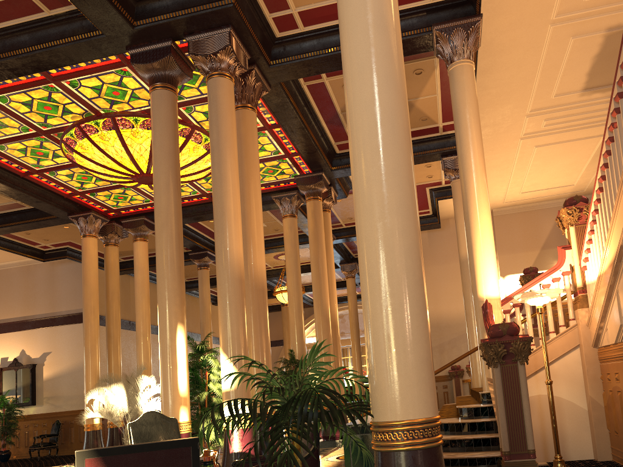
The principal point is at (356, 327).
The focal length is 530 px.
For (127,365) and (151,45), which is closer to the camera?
(151,45)

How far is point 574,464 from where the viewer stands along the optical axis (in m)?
6.20

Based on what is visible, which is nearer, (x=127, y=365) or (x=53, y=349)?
(x=53, y=349)

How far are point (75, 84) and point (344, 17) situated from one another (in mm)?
7025

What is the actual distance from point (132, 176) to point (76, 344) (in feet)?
27.4

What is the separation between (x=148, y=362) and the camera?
12946 mm

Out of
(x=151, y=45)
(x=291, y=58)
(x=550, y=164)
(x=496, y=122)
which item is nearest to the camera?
(x=151, y=45)

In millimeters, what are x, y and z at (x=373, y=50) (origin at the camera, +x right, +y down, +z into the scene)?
(90, -1487, 2840)

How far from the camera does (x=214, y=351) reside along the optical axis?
7.79 m

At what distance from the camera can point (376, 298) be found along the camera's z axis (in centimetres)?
271

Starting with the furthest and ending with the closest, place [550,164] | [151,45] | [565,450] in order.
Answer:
[550,164], [151,45], [565,450]

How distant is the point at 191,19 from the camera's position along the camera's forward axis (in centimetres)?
663

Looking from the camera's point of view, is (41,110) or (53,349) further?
(53,349)

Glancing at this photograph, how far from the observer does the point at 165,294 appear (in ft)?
22.1

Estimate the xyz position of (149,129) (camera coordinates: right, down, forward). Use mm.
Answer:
(-3603, -3463, 9225)

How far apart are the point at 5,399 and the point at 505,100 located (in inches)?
631

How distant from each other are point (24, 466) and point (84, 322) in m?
4.33

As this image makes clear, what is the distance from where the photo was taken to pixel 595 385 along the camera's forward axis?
638 centimetres

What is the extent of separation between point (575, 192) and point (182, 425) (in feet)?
44.2

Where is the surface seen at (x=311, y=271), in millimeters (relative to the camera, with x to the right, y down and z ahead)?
(-915, -1221, 11485)

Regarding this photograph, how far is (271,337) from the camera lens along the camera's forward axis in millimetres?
29548

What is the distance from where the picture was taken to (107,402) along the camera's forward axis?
12.2m

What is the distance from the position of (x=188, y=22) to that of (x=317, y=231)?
5.32m
